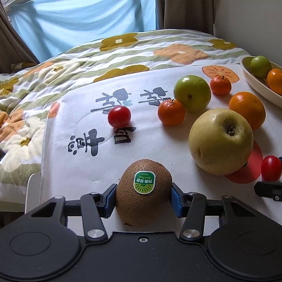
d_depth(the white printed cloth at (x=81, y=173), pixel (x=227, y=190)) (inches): 1.3
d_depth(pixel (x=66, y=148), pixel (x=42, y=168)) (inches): 1.3
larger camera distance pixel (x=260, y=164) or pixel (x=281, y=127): pixel (x=281, y=127)
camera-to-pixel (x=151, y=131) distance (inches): 8.5
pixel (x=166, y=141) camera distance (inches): 8.0
